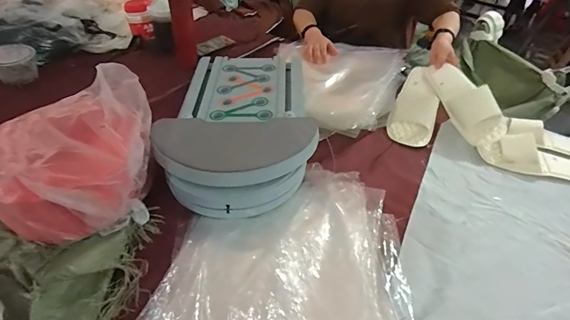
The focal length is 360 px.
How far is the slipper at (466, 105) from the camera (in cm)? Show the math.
Edges: (446, 64), (491, 142)
Real size across the line of sight ≈ 23.1 cm
Size in pixels = √((491 − 446)² + (142 − 64)²) = 90 px
Depth = focal length × real size / size in pixels = 360 × 23.1 / 90 = 92.4 cm
